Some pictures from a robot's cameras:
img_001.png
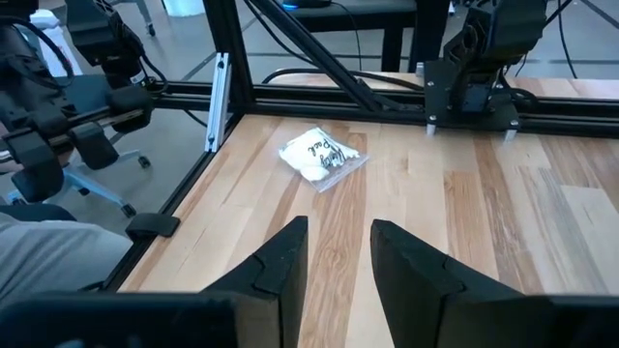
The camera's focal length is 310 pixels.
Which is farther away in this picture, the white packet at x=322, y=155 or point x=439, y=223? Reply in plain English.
That would be the white packet at x=322, y=155.
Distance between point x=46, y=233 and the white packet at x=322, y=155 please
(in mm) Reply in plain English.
Looks like 668 mm.
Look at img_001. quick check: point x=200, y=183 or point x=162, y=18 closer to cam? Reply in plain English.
Should be point x=200, y=183.
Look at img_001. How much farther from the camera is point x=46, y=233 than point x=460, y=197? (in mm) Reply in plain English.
by 310 mm
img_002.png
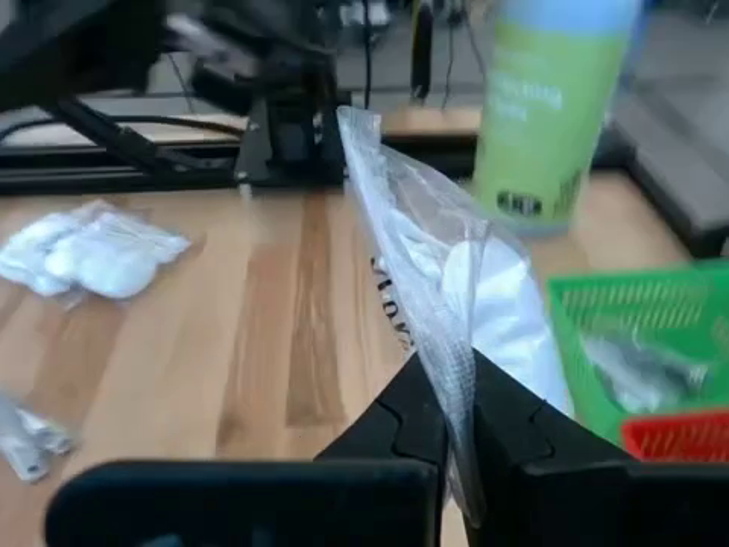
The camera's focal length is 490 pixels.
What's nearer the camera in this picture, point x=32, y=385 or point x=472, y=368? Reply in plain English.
I'd say point x=472, y=368.
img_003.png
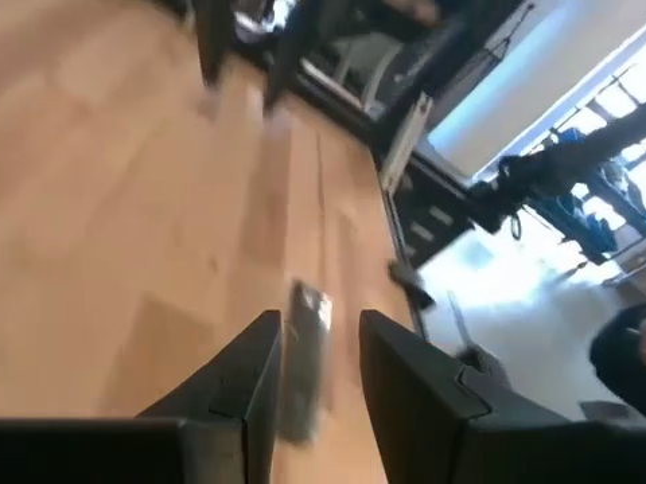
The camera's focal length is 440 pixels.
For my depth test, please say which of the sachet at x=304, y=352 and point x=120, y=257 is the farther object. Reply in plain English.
The sachet at x=304, y=352 is deeper.
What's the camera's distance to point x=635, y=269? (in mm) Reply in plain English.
4362 mm, roughly.
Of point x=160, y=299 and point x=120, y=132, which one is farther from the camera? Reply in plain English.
Point x=120, y=132 is more distant.
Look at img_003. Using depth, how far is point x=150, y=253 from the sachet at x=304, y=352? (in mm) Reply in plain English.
roughly 119 mm
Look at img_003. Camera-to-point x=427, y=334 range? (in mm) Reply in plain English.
Roughly 411 mm.
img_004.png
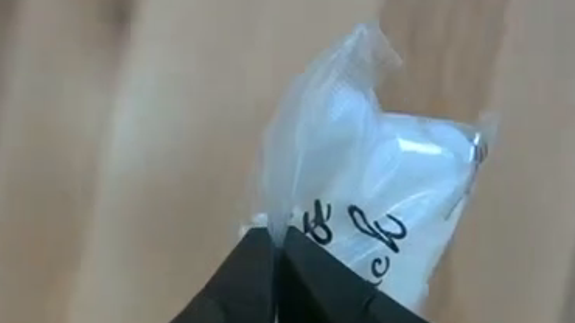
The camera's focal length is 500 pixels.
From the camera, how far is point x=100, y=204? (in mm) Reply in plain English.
Maybe 182 mm.
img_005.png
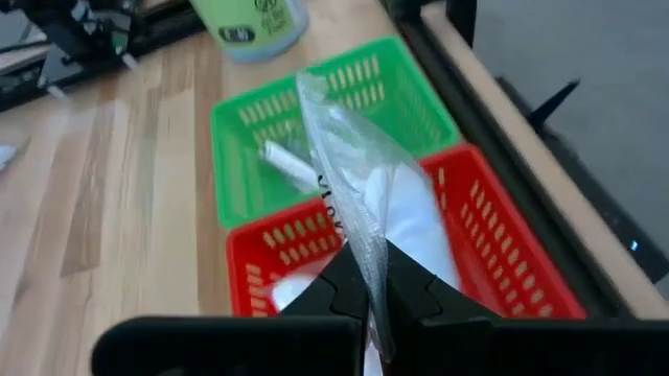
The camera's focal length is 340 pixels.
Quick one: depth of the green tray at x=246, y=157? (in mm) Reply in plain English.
Somewhere near 271 mm.
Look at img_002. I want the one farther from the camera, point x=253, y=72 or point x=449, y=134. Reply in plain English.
Point x=449, y=134 is the more distant one.
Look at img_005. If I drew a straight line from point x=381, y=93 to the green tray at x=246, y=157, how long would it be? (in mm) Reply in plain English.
Looks like 123 mm.
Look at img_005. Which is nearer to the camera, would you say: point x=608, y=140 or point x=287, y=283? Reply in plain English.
Point x=287, y=283 is nearer the lens.
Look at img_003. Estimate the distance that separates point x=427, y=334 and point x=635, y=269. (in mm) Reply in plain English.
I get 4884 mm.
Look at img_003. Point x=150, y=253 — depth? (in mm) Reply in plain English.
Looks like 261 mm.
